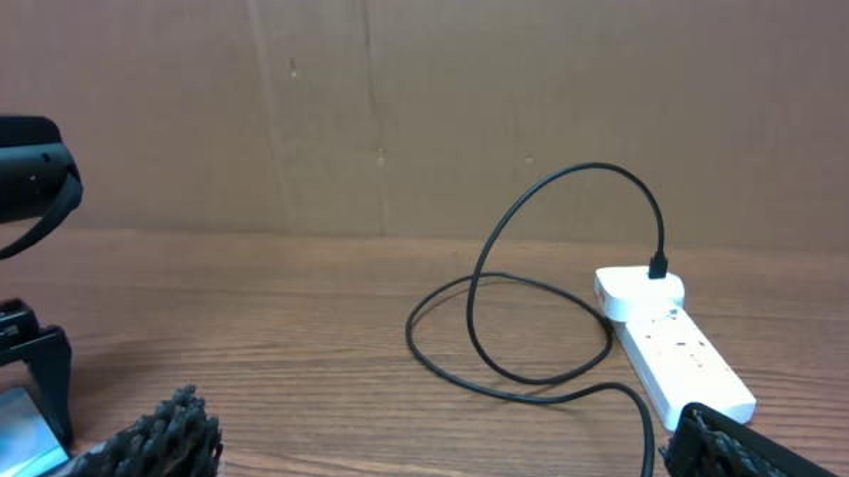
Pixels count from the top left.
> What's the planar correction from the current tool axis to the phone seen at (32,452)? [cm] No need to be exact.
left by 28 cm / down by 18 cm
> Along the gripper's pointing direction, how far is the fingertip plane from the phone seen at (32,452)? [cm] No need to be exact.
15 cm
